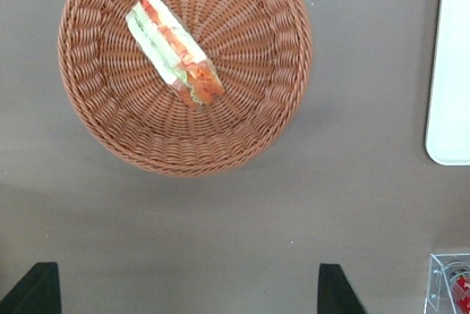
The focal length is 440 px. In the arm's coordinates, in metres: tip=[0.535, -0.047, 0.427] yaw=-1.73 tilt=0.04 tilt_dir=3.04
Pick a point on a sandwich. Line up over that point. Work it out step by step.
Sandwich: at (174, 62)
Going straight down, the gripper lands at: (212, 104)
Gap right in the picture ≈ -0.035 m
Gap up in the picture ≈ 0.060 m
Picture right, in the arm's axes = (cos(yaw), sin(yaw)) = (cos(-1.73), sin(-1.73)) = (-0.159, -0.987)
Picture up, in the arm's axes = (-sin(yaw), cos(yaw)) = (0.987, -0.159)
Move = gap right · picture right + gap up · picture up = -0.035 · (-0.159, -0.987) + 0.060 · (0.987, -0.159) = (0.065, 0.025) m
Target = tip + move = (0.535, -0.047) + (0.065, 0.025) = (0.600, -0.022) m
Distance to move = √(0.065² + 0.025²) = 0.070 m
Lined up to begin with (within 0.02 m)? 0.070 ≥ 0.02, so no
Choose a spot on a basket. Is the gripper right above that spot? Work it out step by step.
Basket: at (102, 124)
Going straight down, the gripper lands at: (212, 104)
Gap right in the picture ≈ -0.133 m
Gap up in the picture ≈ -0.015 m
Picture right, in the arm's axes = (cos(yaw), sin(yaw)) = (cos(-1.73), sin(-1.73)) = (-0.159, -0.987)
Picture up, in the arm's axes = (-sin(yaw), cos(yaw)) = (0.987, -0.159)
Move = gap right · picture right + gap up · picture up = -0.133 · (-0.159, -0.987) + (-0.015) · (0.987, -0.159) = (0.006, 0.134) m
Target = tip + move = (0.535, -0.047) + (0.006, 0.134) = (0.541, 0.087) m
Distance to move = √(0.006² + 0.134²) = 0.134 m
Lined up (within 0.02 m)? 0.134 ≥ 0.02, so no
